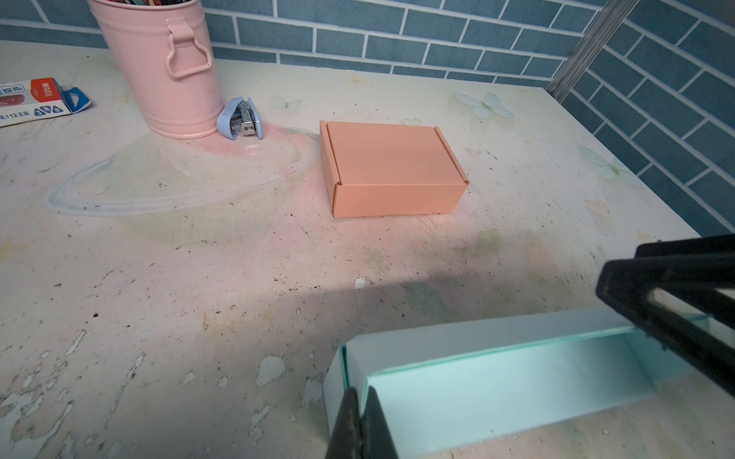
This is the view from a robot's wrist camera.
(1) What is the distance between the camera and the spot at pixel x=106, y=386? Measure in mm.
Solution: Looks like 173 millimetres.
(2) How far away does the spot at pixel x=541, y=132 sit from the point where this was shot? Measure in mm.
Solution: Around 483 millimetres.
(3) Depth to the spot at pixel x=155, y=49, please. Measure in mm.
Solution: Looks like 237 millimetres.
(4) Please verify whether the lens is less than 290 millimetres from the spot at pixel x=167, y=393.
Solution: yes
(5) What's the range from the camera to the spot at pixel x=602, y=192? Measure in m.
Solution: 0.41 metres, roughly.
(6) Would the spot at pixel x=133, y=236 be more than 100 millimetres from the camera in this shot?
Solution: yes
